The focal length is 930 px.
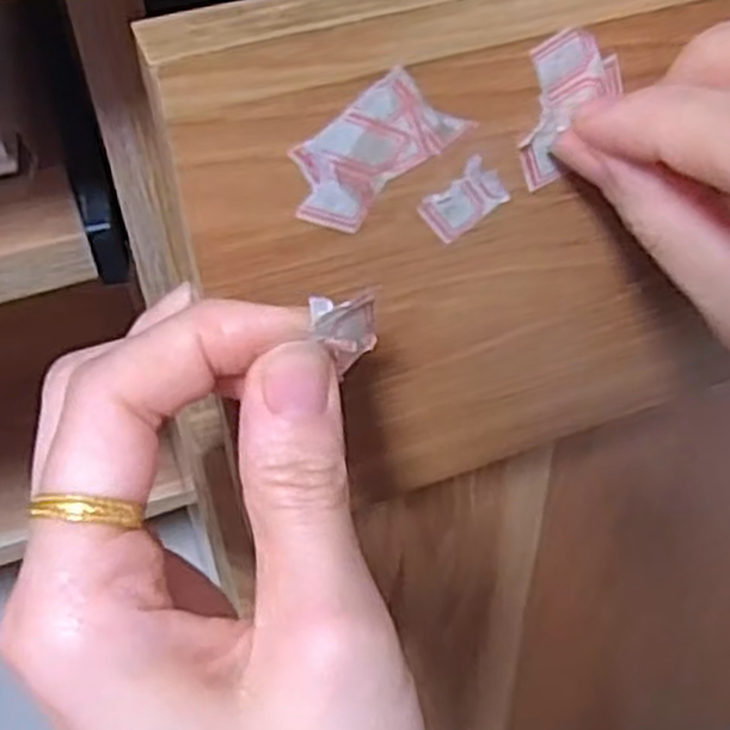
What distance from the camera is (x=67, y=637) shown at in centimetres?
15.0

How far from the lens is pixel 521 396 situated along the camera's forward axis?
26.3 cm

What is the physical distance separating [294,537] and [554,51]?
0.350ft

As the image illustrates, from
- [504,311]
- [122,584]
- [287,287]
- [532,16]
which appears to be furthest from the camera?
[504,311]

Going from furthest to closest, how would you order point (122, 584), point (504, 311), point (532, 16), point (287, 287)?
point (504, 311) > point (287, 287) > point (532, 16) > point (122, 584)

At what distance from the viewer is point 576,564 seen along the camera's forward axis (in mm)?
440

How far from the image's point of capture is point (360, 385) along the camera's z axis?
8.99 inches

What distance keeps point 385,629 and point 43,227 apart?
15.2cm

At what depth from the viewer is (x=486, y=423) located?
266mm

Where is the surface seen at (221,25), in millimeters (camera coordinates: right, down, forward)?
(-25, -59, 160)

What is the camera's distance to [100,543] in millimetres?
154

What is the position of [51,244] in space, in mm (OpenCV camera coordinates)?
(-84, -32, 249)

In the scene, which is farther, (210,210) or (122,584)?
(210,210)

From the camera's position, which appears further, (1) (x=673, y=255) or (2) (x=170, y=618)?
(1) (x=673, y=255)

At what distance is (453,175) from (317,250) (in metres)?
0.033

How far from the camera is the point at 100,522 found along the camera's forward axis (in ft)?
0.513

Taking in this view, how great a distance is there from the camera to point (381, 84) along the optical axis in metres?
0.172

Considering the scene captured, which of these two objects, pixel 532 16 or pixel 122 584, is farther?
pixel 532 16

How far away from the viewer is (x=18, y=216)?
255 mm

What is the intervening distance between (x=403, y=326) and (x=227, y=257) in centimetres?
5.2

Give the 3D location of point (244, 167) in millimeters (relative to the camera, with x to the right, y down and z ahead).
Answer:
(-23, -37, 174)

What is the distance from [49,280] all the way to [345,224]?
10.4 cm

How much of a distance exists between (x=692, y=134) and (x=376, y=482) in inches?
5.24
